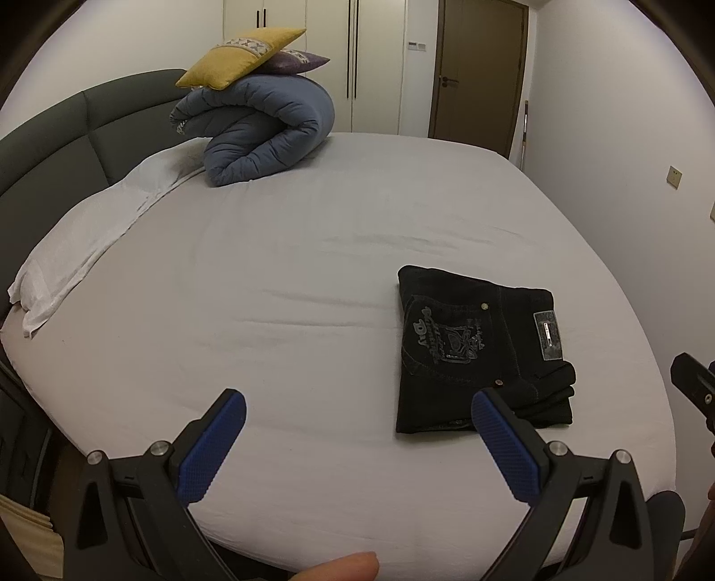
[INFO] depth of the rolled blue duvet: 78.5 cm.
[INFO] more distant of the surface at column 325, row 86 / the surface at column 346, row 170: The surface at column 325, row 86.
[INFO] the surface at column 326, row 298 distance from the grey bed sheet @ column 277, row 286: 9.0 cm.
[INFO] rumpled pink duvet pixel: Not in this picture.
[INFO] the surface at column 471, row 120 depth: 248.7 cm.
